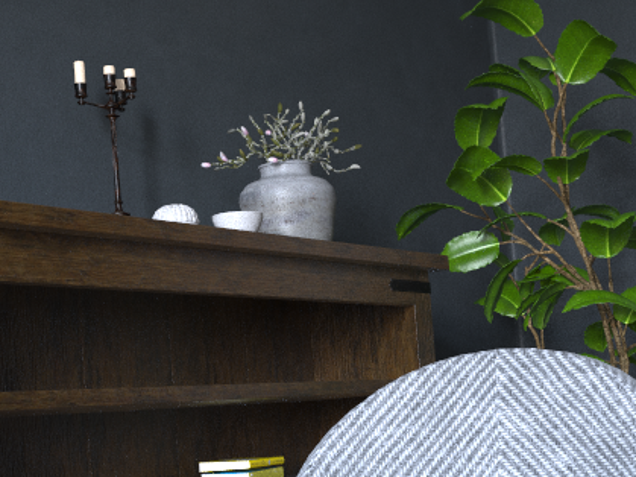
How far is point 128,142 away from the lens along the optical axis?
11.0 ft

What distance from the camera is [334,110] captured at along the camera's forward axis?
4145mm

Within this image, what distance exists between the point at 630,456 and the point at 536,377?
6.4 inches

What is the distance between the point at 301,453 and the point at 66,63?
1.22 meters

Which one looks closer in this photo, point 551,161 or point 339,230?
point 551,161

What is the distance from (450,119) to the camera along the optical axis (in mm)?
4756

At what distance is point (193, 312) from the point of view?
134 inches

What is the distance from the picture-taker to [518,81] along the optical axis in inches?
150

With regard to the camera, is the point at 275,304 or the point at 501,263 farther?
the point at 501,263

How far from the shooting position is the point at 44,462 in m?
2.92

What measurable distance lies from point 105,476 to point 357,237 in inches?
53.5

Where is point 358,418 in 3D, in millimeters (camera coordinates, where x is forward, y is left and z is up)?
(1564, -48, -210)

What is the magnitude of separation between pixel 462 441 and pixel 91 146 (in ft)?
6.19

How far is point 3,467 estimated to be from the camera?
9.27 feet

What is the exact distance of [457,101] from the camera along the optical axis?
4821 mm

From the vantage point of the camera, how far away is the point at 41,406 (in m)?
2.47

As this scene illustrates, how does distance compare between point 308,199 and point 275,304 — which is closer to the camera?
point 308,199

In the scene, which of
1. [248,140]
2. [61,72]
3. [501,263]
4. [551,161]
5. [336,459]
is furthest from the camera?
[501,263]

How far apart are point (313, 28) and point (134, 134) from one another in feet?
3.06

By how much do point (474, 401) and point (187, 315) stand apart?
6.14 feet

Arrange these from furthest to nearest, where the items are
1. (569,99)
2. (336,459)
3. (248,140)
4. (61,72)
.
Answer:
(569,99) > (248,140) > (61,72) > (336,459)

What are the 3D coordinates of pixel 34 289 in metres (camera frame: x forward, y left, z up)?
(2.97, 0.61, -0.11)

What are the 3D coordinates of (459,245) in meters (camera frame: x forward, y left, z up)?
(3.88, -0.41, -0.02)
